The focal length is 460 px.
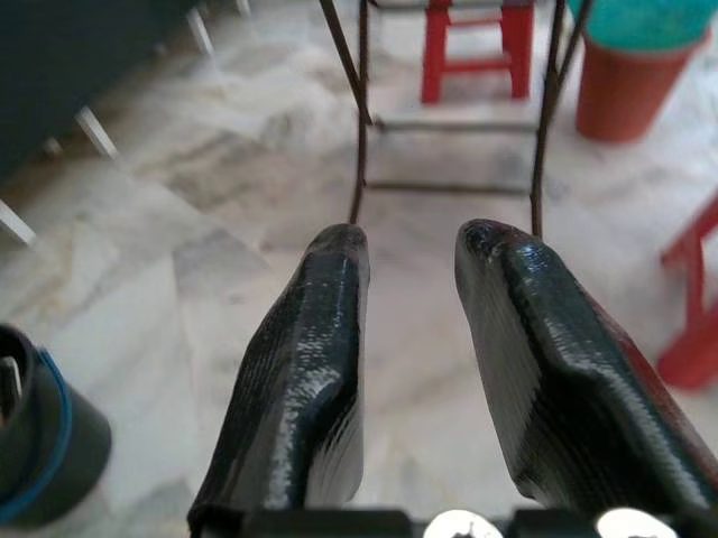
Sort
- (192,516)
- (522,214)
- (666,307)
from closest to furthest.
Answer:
(192,516)
(666,307)
(522,214)

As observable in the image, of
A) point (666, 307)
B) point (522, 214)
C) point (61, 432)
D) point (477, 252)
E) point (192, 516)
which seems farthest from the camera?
point (522, 214)

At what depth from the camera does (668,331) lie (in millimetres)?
876

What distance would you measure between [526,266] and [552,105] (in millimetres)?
926

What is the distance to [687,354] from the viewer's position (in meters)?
0.80

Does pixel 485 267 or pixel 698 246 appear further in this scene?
pixel 698 246

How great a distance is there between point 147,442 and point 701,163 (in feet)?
4.61

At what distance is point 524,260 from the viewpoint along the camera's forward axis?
0.229 feet

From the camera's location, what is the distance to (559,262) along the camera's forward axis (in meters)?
0.07

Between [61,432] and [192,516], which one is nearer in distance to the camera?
[192,516]

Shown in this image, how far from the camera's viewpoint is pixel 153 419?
2.974 ft

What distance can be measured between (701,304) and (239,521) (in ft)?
3.15

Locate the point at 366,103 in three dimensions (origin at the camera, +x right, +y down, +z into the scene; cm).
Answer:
(2.1, -33.5, 96.4)

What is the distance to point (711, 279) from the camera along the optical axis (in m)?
0.90

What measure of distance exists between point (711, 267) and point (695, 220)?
0.13 m

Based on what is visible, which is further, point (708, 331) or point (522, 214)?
point (522, 214)

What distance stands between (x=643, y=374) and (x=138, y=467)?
991 mm

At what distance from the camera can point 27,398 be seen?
706 mm

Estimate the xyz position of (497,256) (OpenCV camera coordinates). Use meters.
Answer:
(0.023, -0.001, 0.074)

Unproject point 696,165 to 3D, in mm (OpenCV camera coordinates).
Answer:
(832, -236, 1110)

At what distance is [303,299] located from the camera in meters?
0.06

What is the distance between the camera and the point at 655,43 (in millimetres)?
1030

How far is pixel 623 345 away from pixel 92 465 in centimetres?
100.8
